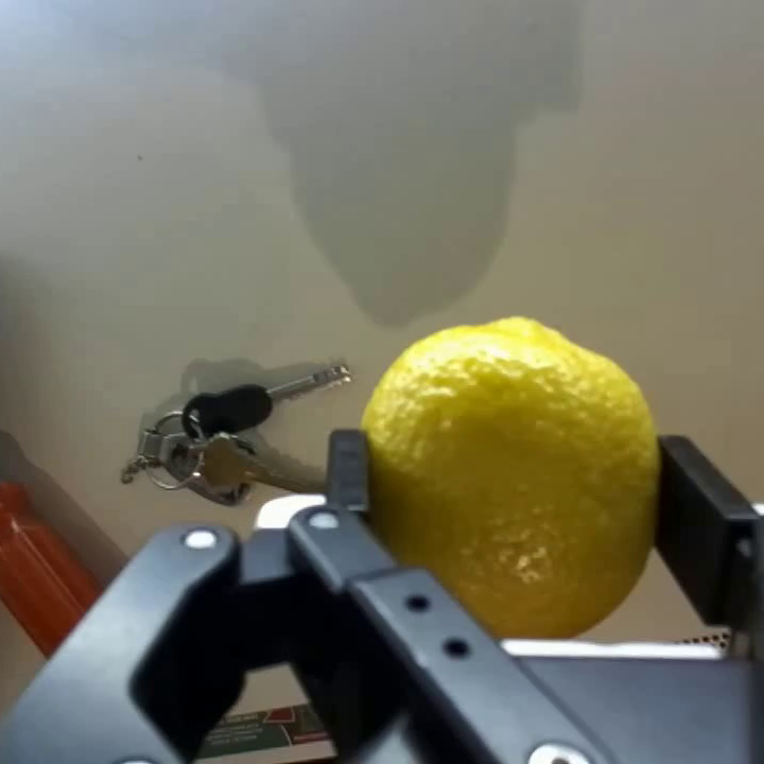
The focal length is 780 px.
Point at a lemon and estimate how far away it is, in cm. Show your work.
Location: (508, 420)
Edge pixels: (388, 370), (644, 567)
Apparent span = √((644 − 388)² + (567 − 370)²) = 323 px
True span ≈ 6.4 cm
Distance = focal length × true span ÷ apparent span = 780 × 6.4 ÷ 323 = 15.5 cm
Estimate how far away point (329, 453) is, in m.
0.148
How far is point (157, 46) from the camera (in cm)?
27.7
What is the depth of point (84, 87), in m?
0.283
